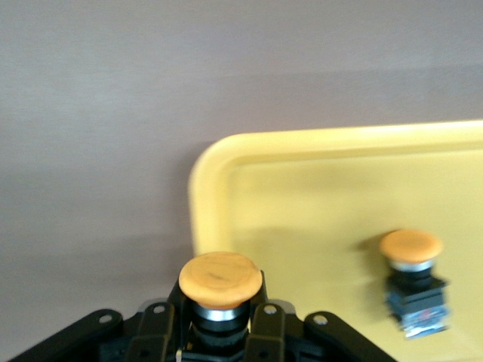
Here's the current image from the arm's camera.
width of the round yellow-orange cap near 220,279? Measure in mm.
37 mm
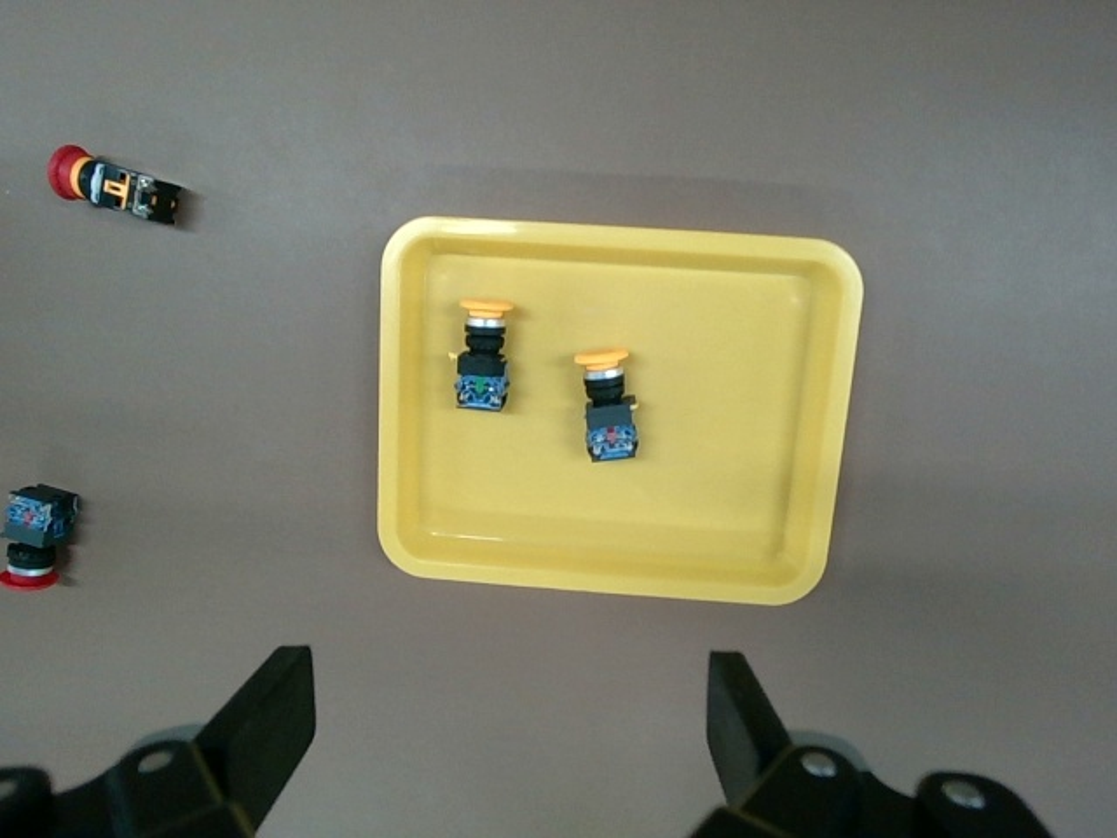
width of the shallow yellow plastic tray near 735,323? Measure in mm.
330 mm
